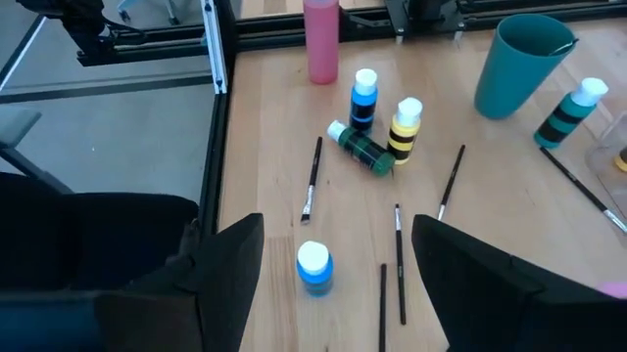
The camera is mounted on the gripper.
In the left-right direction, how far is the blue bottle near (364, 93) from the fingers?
right: 5.6 centimeters
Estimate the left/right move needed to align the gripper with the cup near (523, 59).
right: 23.6 centimeters
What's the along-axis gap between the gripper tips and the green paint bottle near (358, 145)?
31.4 centimeters
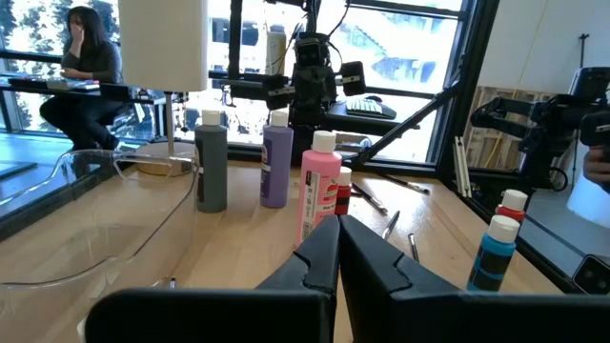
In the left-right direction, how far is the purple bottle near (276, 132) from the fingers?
left: 6.1 centimeters
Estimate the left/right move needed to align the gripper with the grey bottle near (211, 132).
left: 15.5 centimeters
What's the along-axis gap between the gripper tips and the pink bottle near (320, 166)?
25.8 centimeters
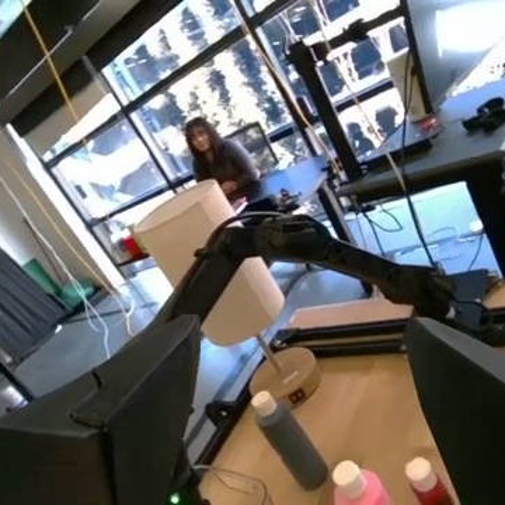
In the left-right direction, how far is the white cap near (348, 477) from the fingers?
right: 7.3 centimeters
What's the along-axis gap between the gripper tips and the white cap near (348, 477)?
24.1 centimeters
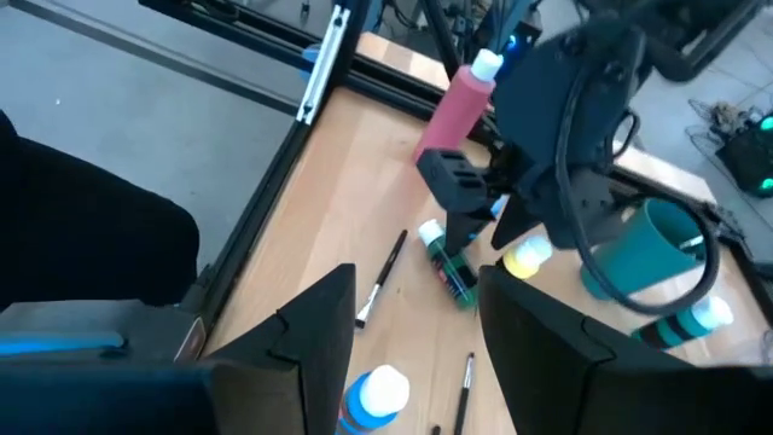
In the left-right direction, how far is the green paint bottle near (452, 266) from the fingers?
right: 5.9 centimeters
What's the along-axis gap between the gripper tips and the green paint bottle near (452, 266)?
26.6 centimeters
